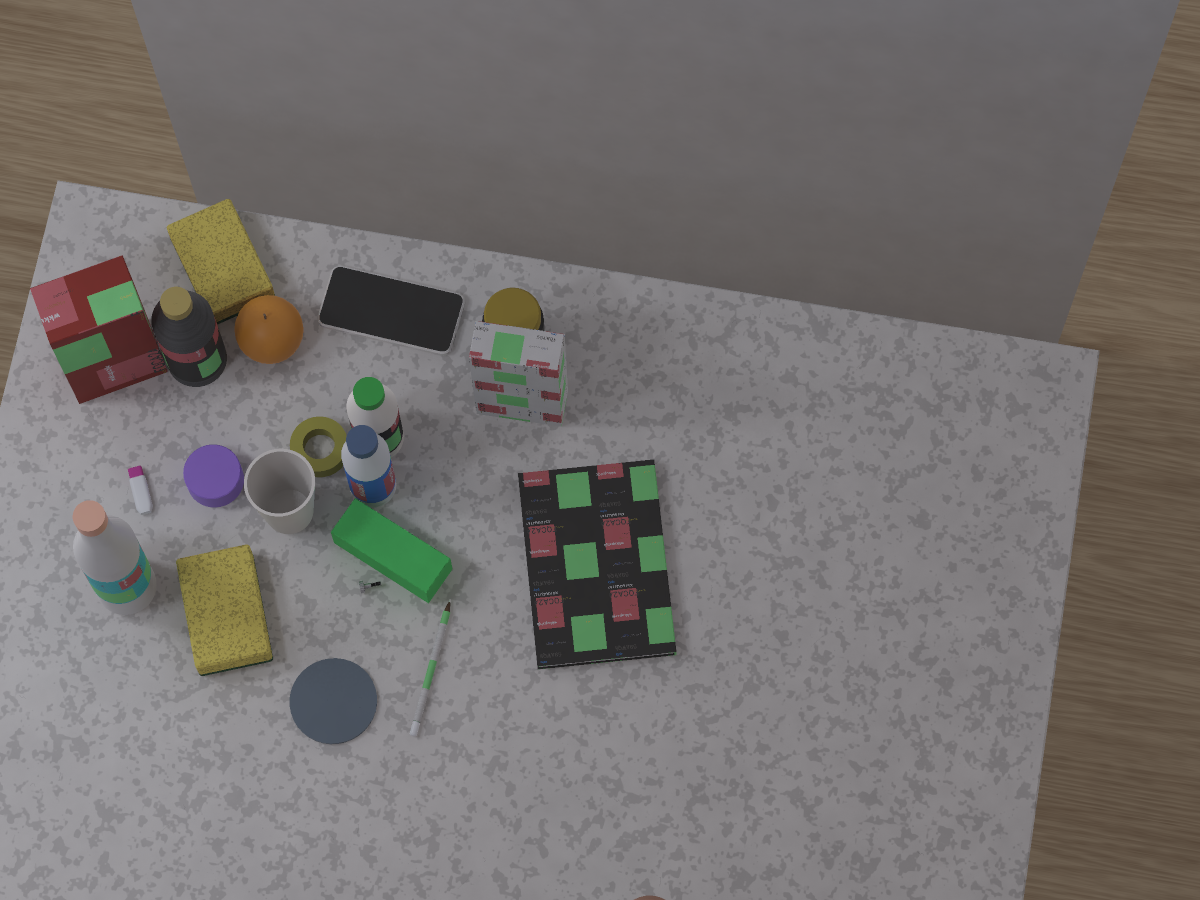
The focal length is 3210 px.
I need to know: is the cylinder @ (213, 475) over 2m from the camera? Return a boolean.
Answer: true
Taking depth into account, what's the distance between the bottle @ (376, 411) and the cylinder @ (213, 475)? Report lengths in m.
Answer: 0.2
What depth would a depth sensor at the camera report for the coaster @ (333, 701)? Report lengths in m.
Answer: 3.1
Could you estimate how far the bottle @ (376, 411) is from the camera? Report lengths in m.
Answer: 3.1
